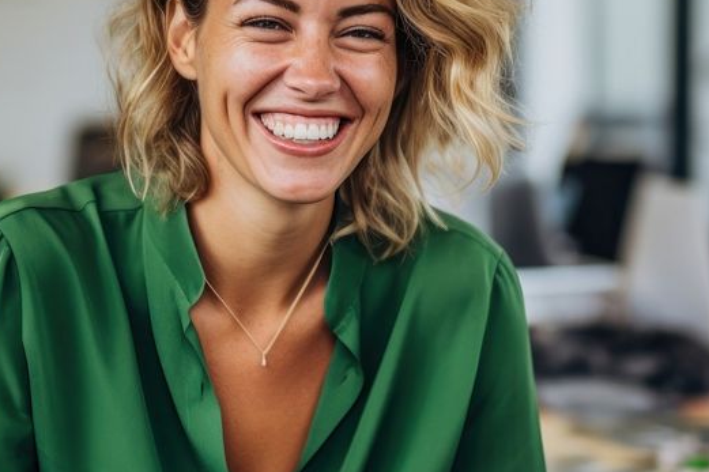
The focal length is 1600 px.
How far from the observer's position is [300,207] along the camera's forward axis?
1.72 meters

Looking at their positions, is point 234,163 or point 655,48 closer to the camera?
point 234,163

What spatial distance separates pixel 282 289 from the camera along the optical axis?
180cm

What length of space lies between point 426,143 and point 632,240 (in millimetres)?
1453

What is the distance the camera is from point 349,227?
179 centimetres

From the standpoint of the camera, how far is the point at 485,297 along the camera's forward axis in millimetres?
1763

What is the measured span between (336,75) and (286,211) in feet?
0.56

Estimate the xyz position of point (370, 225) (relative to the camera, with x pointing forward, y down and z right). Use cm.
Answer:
(180, -1, 2)

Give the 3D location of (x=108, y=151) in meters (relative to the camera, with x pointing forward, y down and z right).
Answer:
(4.81, -0.26, -0.75)

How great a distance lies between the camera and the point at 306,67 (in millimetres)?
1616

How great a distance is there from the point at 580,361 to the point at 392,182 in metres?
1.19

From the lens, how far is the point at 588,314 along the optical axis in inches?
135

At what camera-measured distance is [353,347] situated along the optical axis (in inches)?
67.6

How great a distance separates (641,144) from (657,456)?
13.6 feet

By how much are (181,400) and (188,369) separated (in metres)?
0.03

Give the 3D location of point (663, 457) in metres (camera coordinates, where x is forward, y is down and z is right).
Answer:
(2.25, 0.31, 0.43)

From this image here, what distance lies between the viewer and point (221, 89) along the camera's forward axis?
1.65 meters

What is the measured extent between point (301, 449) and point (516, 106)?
0.58 metres

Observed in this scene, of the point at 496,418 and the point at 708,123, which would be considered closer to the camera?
the point at 496,418

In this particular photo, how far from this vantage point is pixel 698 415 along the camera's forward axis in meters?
2.73

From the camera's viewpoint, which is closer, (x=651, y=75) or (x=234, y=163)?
(x=234, y=163)
